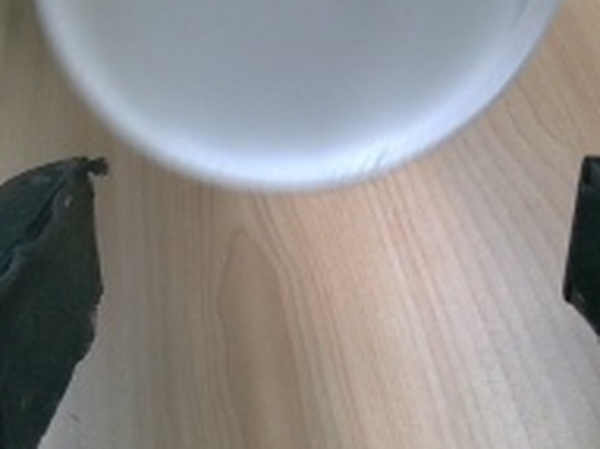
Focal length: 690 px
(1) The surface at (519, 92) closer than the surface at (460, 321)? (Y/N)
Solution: N
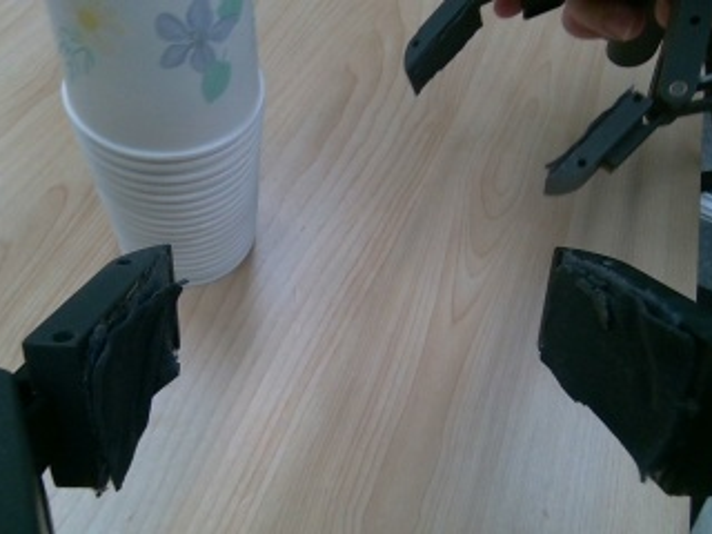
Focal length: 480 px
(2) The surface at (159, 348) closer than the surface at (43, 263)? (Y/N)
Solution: Y
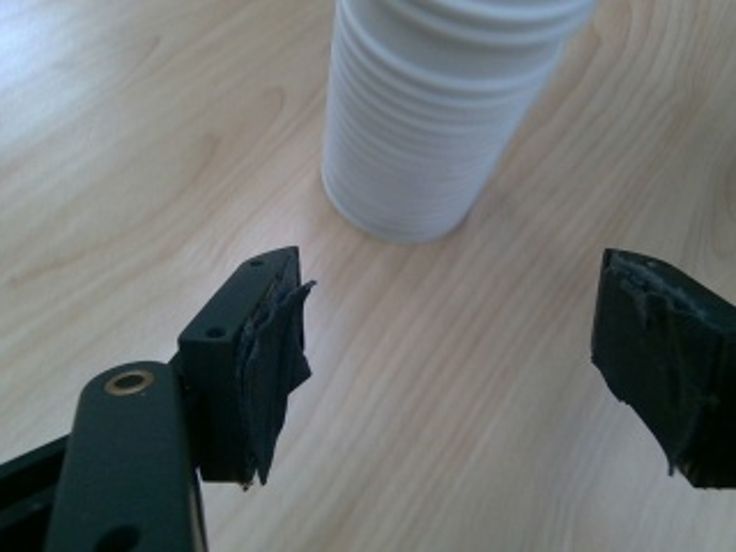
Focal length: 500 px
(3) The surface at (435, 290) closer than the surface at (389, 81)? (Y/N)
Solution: N
